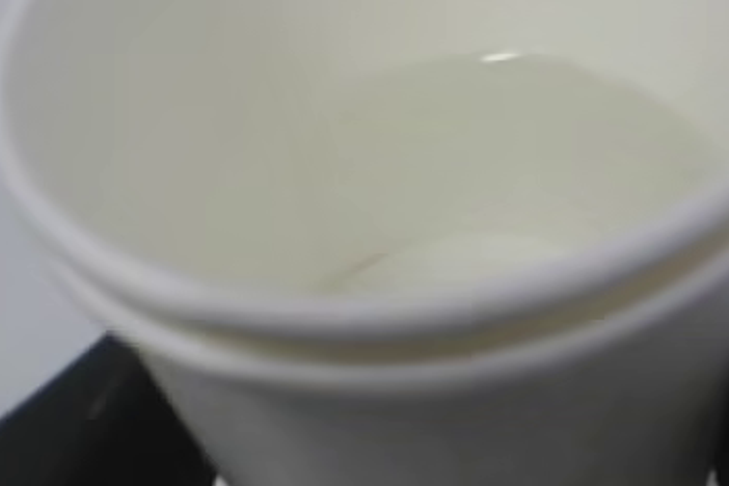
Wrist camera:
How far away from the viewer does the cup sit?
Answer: 5.0 in.
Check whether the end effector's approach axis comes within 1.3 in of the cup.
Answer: Yep.
